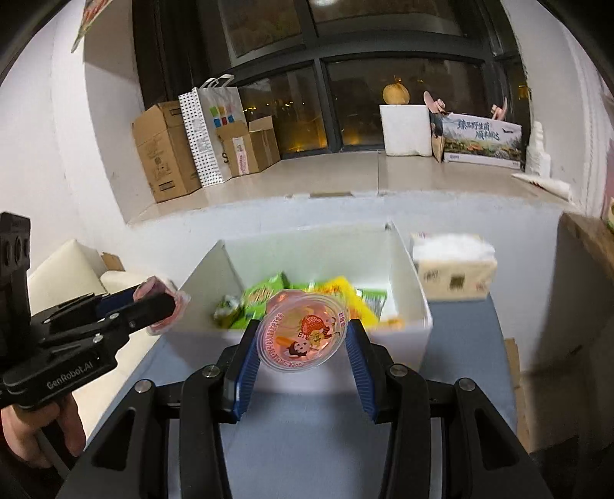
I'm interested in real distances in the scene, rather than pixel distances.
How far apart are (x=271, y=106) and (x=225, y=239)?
31.88 inches

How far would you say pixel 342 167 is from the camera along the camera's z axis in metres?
0.643

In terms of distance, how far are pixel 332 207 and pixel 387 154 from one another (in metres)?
0.406

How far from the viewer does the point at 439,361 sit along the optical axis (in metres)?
0.246

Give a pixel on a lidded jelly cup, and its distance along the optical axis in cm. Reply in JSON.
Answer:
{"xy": [302, 336], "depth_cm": 10.7}

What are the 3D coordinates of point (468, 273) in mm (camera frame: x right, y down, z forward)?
(241, 12, 282)

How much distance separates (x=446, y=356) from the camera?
249mm

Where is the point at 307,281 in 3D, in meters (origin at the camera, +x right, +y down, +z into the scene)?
(0.009, 0.029, 0.410)

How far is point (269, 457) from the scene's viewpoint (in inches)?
7.52

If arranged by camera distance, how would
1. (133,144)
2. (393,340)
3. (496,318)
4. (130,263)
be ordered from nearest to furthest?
(393,340) → (496,318) → (133,144) → (130,263)

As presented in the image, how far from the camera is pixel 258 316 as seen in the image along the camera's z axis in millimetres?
334

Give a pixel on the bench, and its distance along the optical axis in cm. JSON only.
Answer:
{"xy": [307, 441], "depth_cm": 20.3}

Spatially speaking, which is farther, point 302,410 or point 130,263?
point 130,263

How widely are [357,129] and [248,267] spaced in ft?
2.525

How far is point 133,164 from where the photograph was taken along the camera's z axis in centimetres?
72.4

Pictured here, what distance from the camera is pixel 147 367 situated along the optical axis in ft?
1.040

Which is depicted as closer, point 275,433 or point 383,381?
point 383,381

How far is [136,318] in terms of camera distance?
12.2cm

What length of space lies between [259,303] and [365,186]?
31.3 centimetres
